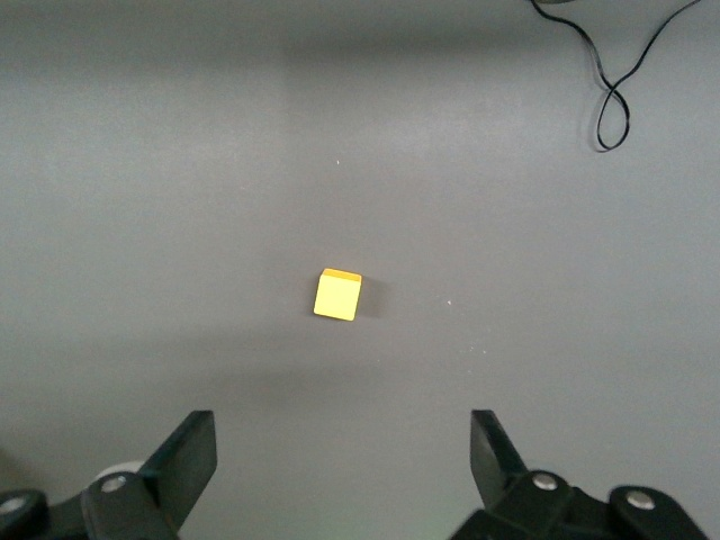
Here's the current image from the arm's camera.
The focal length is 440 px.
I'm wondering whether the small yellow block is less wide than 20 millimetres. nope
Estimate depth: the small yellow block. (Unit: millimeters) 530 millimetres
